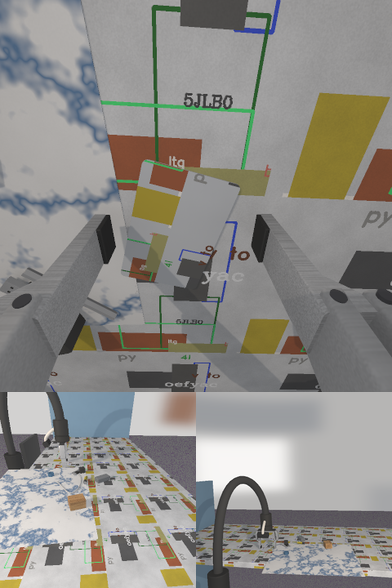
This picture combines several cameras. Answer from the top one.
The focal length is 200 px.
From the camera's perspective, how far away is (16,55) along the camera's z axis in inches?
3.15

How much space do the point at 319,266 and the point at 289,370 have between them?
14.4 centimetres

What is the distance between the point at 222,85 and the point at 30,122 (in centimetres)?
9.0

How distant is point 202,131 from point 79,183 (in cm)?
7.1

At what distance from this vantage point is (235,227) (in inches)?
4.87

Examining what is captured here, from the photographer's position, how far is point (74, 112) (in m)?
0.091

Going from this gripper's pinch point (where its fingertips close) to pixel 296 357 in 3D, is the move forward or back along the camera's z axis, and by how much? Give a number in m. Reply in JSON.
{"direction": "forward", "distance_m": 0.082}

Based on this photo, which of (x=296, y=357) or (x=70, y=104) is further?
(x=296, y=357)

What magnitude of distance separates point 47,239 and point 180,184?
9.1 cm

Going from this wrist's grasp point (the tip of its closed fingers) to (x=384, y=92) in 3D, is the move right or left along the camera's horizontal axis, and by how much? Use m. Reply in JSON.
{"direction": "right", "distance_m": 0.091}

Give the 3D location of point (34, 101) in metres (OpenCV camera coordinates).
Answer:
(-0.073, -0.042, 0.088)

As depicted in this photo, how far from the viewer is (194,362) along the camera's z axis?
0.195 metres

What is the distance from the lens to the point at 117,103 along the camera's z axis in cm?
9.0

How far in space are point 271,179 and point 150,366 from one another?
21.3 centimetres

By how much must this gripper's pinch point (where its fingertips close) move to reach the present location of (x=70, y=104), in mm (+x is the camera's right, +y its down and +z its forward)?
(-50, -61, -24)

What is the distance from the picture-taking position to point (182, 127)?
0.315 ft

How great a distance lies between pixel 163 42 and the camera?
8.1cm

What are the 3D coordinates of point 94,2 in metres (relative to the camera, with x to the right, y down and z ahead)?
(-0.038, -0.073, 0.074)

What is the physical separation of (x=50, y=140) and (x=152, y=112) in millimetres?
52

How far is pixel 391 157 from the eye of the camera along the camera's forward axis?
0.107 m

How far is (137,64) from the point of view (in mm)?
84

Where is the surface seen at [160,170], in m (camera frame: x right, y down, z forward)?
(-0.019, -0.013, 0.104)
